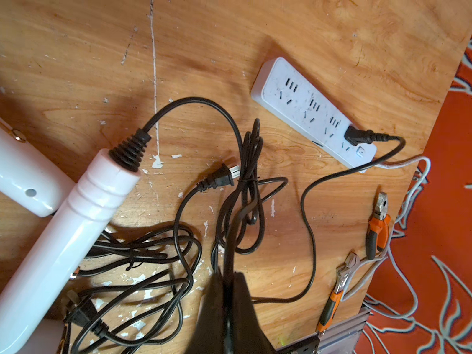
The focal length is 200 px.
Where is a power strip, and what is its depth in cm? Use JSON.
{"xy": [281, 90], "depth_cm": 21.1}
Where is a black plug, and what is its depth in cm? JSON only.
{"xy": [356, 135], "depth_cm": 26.0}
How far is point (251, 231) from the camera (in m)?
0.286
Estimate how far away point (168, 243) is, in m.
0.236
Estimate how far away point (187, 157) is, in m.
0.216
